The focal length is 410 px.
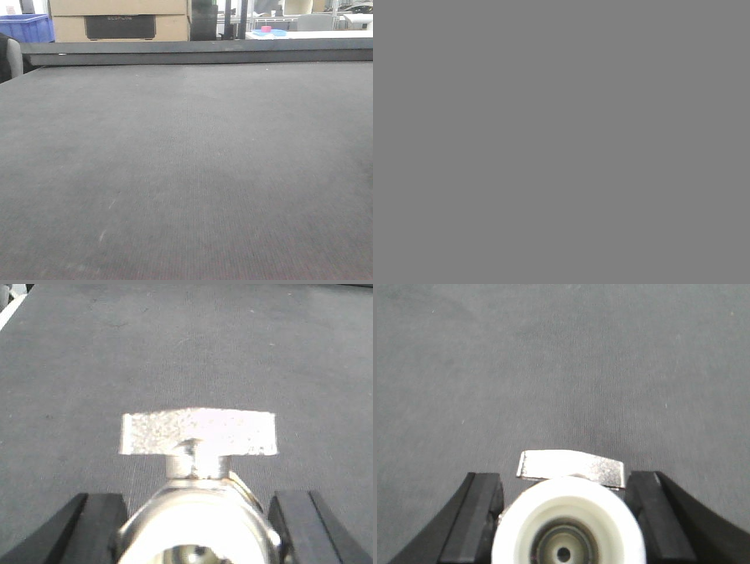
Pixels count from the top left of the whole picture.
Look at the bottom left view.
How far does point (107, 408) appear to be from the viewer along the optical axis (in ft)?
1.731

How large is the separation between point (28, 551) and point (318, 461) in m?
0.445

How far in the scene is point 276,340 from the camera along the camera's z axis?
2.276ft

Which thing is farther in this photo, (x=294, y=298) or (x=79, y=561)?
(x=294, y=298)

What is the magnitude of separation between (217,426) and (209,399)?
44.5cm

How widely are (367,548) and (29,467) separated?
354 millimetres

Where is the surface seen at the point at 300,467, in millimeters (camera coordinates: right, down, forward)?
(132, 50, 480)

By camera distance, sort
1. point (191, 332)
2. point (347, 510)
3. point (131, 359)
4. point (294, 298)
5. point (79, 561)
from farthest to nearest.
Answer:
1. point (294, 298)
2. point (191, 332)
3. point (131, 359)
4. point (347, 510)
5. point (79, 561)

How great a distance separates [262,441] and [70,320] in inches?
25.01

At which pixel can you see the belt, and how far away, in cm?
[226, 344], 66.8 cm

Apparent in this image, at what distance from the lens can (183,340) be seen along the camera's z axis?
0.669 metres

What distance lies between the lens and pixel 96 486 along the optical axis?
437 millimetres

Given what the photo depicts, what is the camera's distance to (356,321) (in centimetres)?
76.9

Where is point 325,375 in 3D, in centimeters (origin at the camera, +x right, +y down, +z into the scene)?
(21.3, -7.4, 62.8)

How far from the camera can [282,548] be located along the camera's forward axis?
0.096 metres

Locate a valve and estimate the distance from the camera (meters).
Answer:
(194,552), 0.108 meters

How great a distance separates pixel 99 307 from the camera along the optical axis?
732 mm

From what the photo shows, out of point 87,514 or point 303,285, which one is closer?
point 87,514

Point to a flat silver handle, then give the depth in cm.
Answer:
(198,434), 11.4 cm

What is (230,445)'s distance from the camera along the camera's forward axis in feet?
0.377
